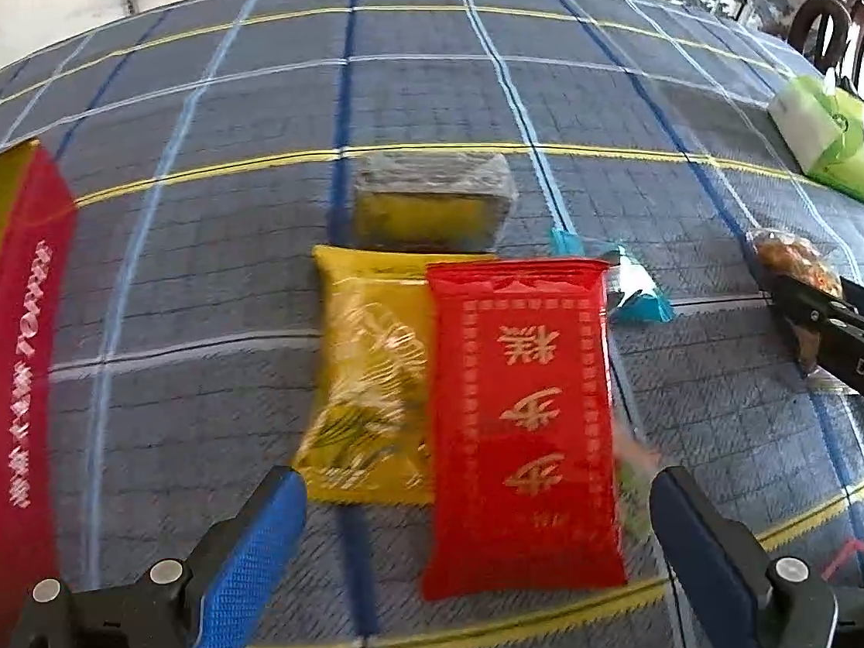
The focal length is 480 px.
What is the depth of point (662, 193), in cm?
24.1
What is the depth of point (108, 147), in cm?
21.2
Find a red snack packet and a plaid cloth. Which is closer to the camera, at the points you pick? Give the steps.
Red snack packet: pixel (521, 389), depth ≈ 13.7 cm
Plaid cloth: pixel (199, 127), depth ≈ 22.6 cm
Compare the depths: 13.7 < 22.6
Answer: red snack packet
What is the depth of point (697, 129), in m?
0.289
